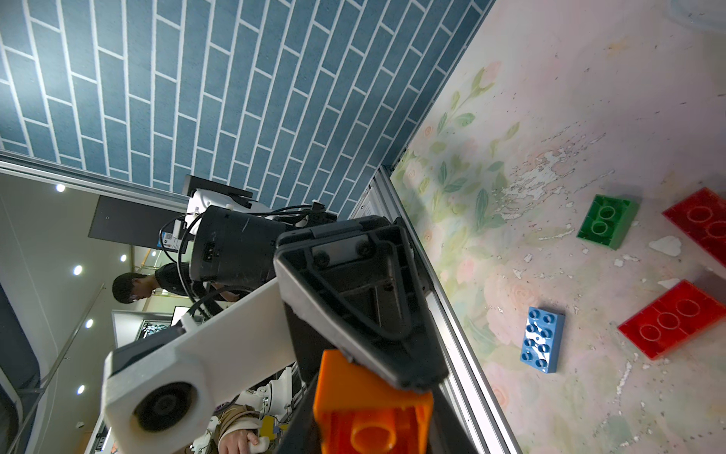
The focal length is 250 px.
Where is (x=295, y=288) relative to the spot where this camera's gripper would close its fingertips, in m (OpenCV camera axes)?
(-0.030, -0.030, 0.011)

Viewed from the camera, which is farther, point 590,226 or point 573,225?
point 573,225

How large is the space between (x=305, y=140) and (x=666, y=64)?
61.0 cm

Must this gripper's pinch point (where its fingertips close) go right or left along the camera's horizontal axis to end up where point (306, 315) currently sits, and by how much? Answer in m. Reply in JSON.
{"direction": "left", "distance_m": 0.025}

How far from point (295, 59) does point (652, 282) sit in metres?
0.643

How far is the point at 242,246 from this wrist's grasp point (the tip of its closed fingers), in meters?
0.118

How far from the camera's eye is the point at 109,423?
100mm

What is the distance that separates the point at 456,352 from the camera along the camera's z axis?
41.7 centimetres

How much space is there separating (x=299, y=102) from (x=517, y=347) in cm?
60.9

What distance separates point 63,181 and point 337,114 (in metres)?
0.646

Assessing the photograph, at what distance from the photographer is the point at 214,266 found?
16.7cm

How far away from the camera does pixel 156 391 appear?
112 mm

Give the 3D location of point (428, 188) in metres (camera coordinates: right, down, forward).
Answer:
(0.135, -0.093, 0.551)

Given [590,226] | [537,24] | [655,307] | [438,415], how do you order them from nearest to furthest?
[438,415]
[655,307]
[590,226]
[537,24]

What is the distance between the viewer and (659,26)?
282mm

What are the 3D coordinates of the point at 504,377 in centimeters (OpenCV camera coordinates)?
(18.7, 18.0, 34.8)

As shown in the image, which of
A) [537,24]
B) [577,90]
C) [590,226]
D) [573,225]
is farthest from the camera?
[537,24]

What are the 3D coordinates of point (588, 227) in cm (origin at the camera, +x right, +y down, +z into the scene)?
(24.5, -0.8, 28.1)

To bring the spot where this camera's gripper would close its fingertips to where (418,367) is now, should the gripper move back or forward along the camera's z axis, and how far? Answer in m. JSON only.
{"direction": "back", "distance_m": 0.022}

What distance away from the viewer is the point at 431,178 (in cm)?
55.1

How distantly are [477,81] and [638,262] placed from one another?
15.33 inches

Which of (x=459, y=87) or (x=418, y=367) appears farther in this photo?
(x=459, y=87)

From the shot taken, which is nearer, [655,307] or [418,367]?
[418,367]

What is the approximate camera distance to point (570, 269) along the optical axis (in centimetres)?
30.7

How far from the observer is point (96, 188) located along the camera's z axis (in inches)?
24.08

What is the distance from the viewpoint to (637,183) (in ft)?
0.890

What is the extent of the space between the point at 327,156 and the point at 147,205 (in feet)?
1.681
